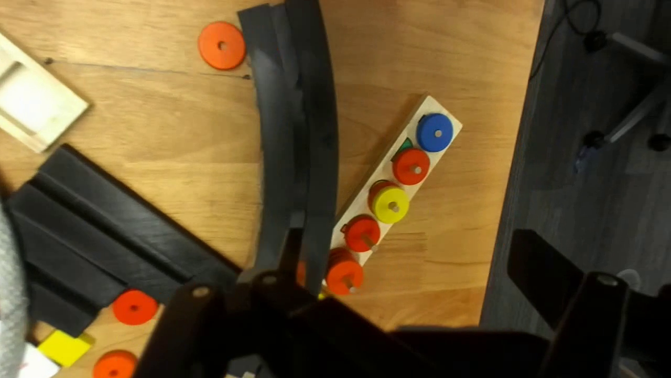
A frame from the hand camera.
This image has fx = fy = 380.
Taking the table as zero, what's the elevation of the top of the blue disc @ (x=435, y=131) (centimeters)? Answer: 2.5 centimeters.
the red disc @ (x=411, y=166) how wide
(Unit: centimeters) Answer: 3.8 centimeters.
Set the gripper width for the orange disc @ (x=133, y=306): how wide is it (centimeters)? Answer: 3.5 centimeters.
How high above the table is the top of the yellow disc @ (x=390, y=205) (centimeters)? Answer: 4.1 centimeters.
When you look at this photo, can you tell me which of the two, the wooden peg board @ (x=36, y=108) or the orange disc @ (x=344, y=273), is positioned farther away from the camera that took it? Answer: The orange disc.
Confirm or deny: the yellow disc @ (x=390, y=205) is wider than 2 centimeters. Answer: Yes.
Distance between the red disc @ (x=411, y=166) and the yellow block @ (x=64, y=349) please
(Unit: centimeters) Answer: 35.5 centimeters.
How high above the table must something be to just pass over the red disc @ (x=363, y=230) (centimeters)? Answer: 2.8 centimeters.
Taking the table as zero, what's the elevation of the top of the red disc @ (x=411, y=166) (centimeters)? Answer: 3.3 centimeters.
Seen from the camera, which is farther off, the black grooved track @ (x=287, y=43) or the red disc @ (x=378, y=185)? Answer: The red disc.
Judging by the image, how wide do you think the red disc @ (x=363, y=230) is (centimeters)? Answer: 3.7 centimeters.
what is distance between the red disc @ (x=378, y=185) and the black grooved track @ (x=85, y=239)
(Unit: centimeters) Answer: 26.1 centimeters.
